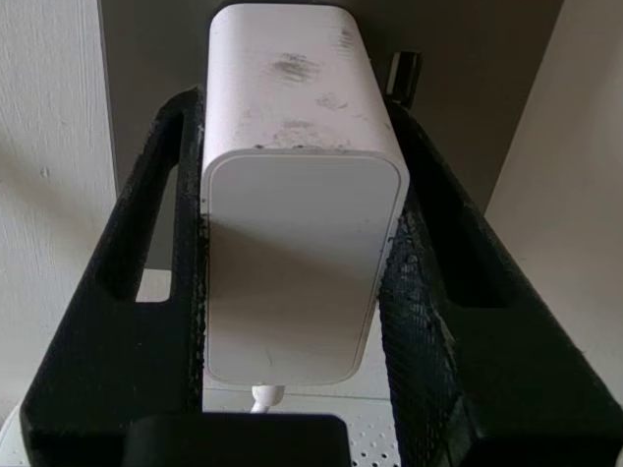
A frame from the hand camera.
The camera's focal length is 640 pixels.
(1) Length of the white adapter? Use inches.
Solution: Somewhere around 2.8 inches.
(2) open gripper how much for the white adapter? Use inches.
Solution: roughly 1.2 inches
(3) Depth of the white adapter from the viewer? Use inches.
Solution: It's 3.6 inches away.
